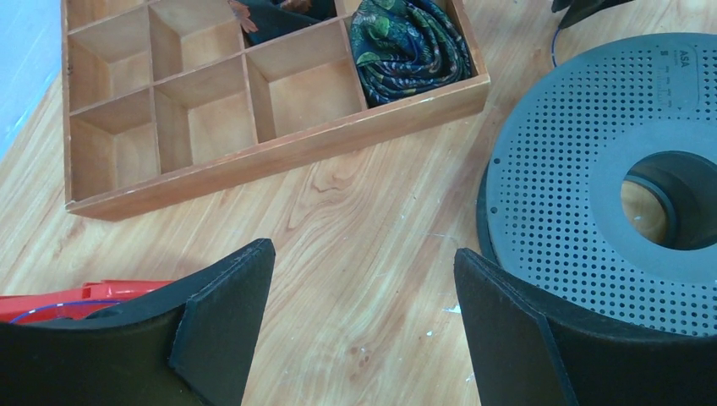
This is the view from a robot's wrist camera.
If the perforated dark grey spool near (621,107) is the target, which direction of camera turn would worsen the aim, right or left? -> left
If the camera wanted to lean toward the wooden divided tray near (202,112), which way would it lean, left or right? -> left
